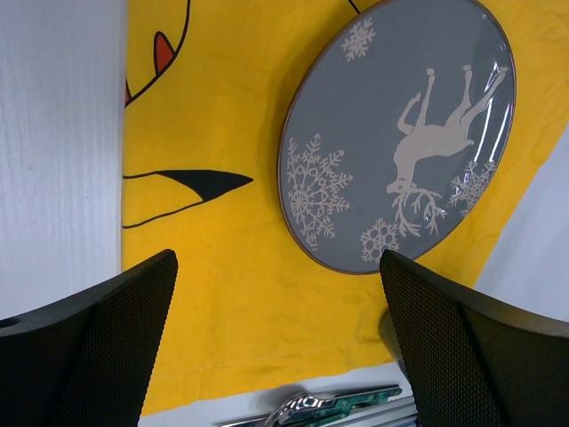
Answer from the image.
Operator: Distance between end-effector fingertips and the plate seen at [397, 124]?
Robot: 16.7 centimetres in a straight line.
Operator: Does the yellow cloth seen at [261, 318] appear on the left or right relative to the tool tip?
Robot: Hmm, left.
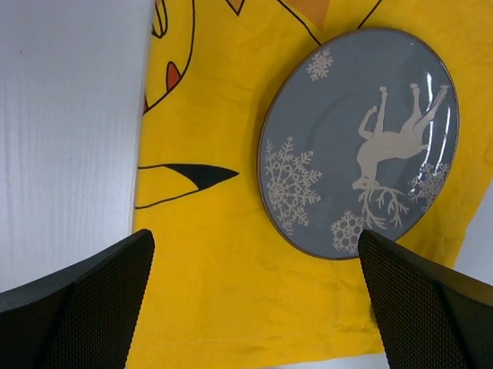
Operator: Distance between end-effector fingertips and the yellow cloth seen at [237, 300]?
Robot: 21.3 centimetres in a straight line.
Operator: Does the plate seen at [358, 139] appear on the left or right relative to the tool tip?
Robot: Hmm, right.
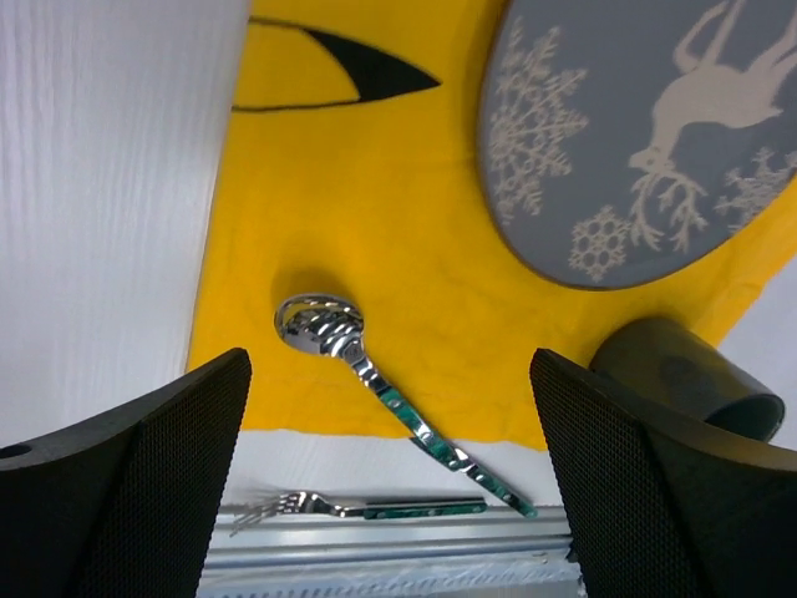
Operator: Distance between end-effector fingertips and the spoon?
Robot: 10.3 centimetres in a straight line.
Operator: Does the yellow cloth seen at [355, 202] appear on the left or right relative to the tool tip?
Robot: Hmm, left.
